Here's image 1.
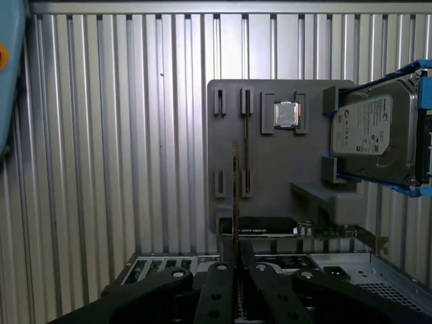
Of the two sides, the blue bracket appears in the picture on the left.
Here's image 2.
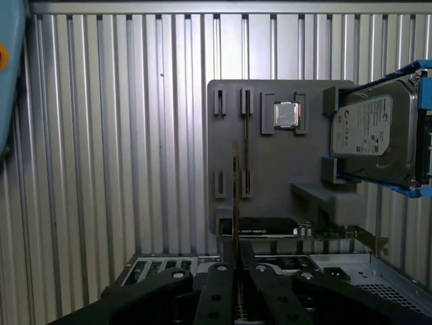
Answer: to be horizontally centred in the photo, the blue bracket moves right.
